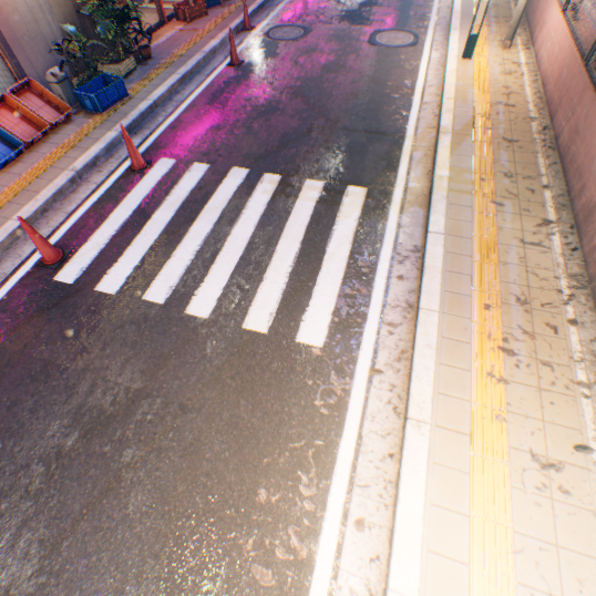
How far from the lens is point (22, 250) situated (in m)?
5.48

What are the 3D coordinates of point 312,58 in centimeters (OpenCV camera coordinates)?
(40, -656, 936)

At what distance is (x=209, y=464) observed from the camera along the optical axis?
3.67m

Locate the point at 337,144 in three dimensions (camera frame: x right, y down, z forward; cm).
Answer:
(77, -307, 692)

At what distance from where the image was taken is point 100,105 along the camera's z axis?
743 cm

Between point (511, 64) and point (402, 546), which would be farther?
point (511, 64)

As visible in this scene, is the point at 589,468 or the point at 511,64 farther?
the point at 511,64

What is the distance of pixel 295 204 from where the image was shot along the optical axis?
5928mm

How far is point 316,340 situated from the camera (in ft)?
14.6

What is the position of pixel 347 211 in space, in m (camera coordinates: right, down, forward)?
(0.80, -1.45, 5.79)

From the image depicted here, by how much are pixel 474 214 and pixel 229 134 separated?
503 centimetres

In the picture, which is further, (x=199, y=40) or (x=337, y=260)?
(x=199, y=40)

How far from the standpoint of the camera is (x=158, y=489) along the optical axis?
11.7 feet

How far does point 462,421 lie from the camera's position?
3.65 m

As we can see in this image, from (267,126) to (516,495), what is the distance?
23.9 ft

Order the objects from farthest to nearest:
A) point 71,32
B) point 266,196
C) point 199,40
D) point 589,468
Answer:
1. point 199,40
2. point 71,32
3. point 266,196
4. point 589,468

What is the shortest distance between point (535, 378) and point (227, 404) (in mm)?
3339

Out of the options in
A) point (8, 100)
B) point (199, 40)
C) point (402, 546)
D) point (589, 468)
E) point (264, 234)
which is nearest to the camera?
point (402, 546)

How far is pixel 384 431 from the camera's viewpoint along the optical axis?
150 inches

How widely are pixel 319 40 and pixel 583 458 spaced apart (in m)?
11.4

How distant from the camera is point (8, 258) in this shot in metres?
5.39

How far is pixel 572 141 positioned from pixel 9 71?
34.5 ft

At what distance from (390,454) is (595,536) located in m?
1.69
